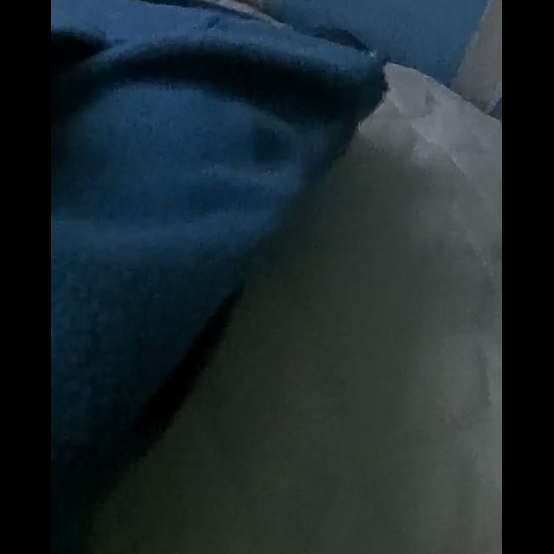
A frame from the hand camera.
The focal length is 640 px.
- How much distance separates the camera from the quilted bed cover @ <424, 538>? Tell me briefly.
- I'd say 18.8 cm.
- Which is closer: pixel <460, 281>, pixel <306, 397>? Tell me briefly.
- Going with pixel <306, 397>.
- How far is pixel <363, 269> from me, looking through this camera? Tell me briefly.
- Roughly 27.7 cm.
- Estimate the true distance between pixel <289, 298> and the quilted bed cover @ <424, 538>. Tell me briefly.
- I get 10.5 cm.
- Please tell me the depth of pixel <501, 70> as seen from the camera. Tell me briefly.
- About 48.9 cm.
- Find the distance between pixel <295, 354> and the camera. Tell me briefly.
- Its depth is about 22.7 cm.
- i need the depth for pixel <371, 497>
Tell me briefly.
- It's 19.4 cm away.
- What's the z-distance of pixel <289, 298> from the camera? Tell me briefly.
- Somewhere near 24.8 cm.
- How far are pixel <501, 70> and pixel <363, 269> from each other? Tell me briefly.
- That's roughly 30.9 cm.
